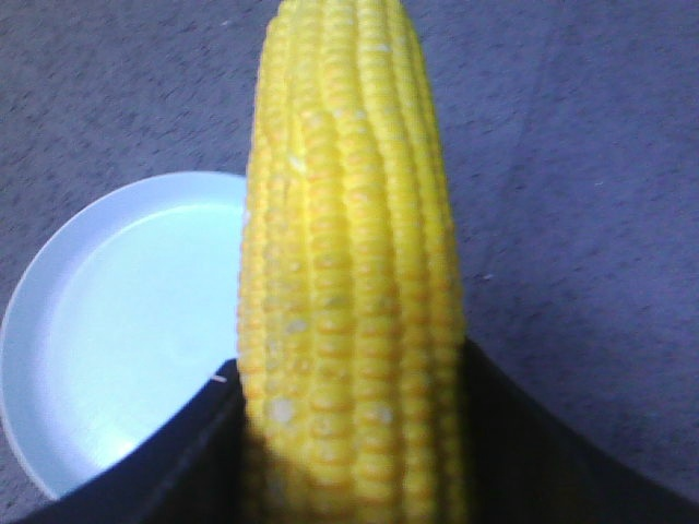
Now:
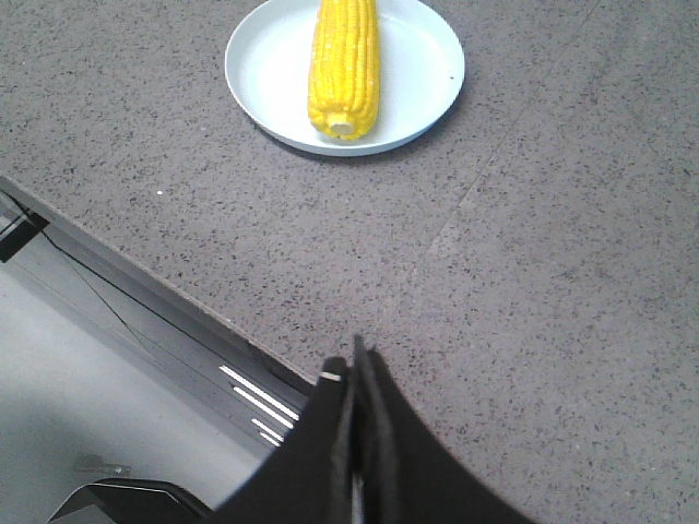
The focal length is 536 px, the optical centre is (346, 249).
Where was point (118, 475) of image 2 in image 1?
out of view
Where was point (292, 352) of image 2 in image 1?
out of view
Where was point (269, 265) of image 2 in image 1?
out of view
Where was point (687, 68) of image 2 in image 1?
[695, 188]
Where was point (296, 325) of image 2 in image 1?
out of view
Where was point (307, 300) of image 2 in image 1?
out of view
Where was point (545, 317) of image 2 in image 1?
out of view
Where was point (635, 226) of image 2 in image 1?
out of view
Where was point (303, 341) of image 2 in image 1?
out of view
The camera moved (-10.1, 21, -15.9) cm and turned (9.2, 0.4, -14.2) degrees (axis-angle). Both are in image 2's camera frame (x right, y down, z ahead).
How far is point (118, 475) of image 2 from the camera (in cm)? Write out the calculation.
In image 1: out of view, so can't triangulate
Depth by eye ≈ 112.5 cm
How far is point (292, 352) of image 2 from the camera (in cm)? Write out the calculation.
In image 1: out of view, so can't triangulate
Depth by eye ≈ 31.7 cm
